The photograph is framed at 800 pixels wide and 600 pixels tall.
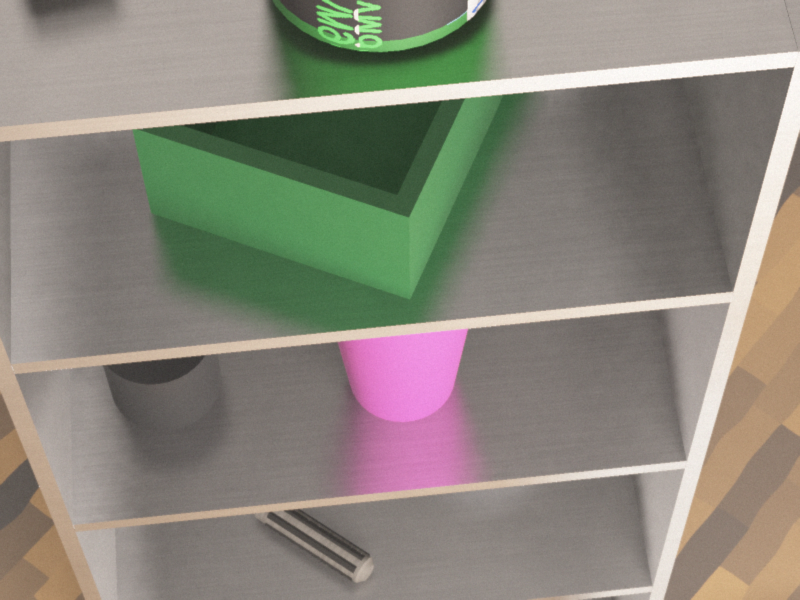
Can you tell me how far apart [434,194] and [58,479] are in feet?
0.72

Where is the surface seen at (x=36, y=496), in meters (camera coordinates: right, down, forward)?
(-0.226, 0.122, 1.173)

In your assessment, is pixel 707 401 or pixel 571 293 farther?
pixel 707 401

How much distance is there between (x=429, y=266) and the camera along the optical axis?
28.70 inches

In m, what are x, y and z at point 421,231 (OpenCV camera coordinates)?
(0.008, -0.025, 0.701)

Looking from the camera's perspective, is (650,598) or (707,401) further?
(650,598)

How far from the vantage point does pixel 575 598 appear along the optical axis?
976 mm

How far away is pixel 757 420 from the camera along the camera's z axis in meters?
1.20

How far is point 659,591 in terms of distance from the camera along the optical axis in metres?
0.98

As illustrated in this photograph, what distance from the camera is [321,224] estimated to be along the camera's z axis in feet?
2.30

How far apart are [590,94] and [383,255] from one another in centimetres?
12.8

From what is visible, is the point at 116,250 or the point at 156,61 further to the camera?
the point at 116,250

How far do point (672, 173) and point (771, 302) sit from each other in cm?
51.0

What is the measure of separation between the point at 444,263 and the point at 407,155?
5.1cm

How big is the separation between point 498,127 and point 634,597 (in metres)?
0.37

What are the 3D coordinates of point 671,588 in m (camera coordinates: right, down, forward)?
(0.164, 0.174, 1.137)

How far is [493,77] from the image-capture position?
592 millimetres

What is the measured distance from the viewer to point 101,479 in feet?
2.77

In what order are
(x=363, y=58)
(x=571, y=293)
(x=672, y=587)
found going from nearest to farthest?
(x=363, y=58)
(x=571, y=293)
(x=672, y=587)

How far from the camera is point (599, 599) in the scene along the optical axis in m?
1.13

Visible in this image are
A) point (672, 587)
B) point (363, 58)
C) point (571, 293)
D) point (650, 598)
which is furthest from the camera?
point (672, 587)

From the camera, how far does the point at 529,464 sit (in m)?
0.85

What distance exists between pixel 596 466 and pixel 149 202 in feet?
0.80
